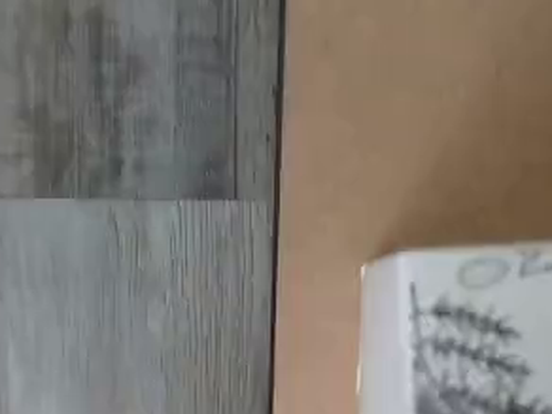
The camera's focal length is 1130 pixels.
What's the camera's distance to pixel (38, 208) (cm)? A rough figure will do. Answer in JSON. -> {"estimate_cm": 38}
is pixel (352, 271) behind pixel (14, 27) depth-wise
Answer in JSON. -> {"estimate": false}
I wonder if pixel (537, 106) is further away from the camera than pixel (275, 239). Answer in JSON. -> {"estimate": false}
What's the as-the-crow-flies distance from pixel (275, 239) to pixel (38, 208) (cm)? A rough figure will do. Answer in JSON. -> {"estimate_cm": 8}
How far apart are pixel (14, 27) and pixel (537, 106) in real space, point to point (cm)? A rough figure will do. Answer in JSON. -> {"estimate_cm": 18}
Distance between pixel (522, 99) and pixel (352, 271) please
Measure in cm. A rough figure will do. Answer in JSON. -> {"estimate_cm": 7}
